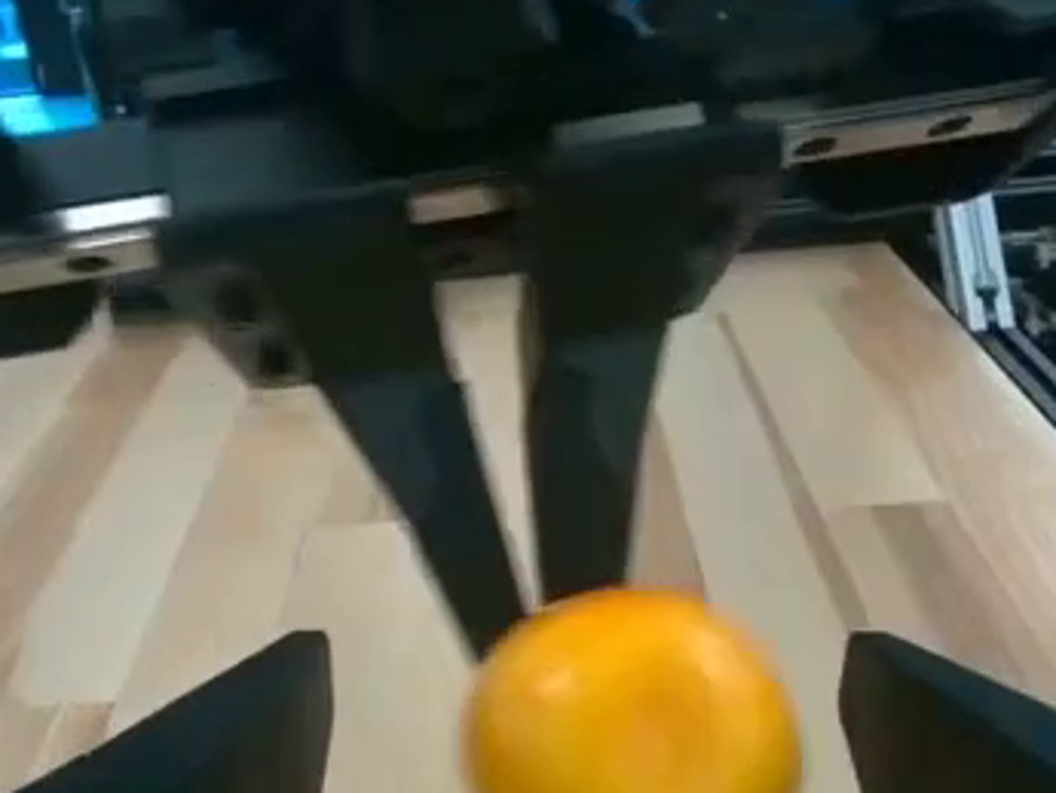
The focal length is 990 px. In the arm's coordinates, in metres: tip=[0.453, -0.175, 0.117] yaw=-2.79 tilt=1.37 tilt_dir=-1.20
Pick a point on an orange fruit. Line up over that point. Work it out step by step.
Orange fruit: at (635, 745)
Where the gripper would land: (606, 676)
Offset right in the picture ≈ 0.002 m
Offset up in the picture ≈ -0.006 m
Picture right, in the arm's axes = (cos(yaw), sin(yaw)) = (cos(-2.79), sin(-2.79)) = (-0.939, -0.344)
Picture up, in the arm's axes = (-sin(yaw), cos(yaw)) = (0.344, -0.939)
Move = offset right * picture right + offset up * picture up = 0.002 * (-0.939, -0.344) + (-0.006) * (0.344, -0.939) = (-0.004, 0.005) m
New position = tip + move = (0.453, -0.175) + (-0.004, 0.005) = (0.449, -0.170) m
Length of the move = sqrt((-0.004)^2 + 0.005^2) = 0.006 m
Lined up already (within 0.02 m)? 0.006 < 0.02, so yes
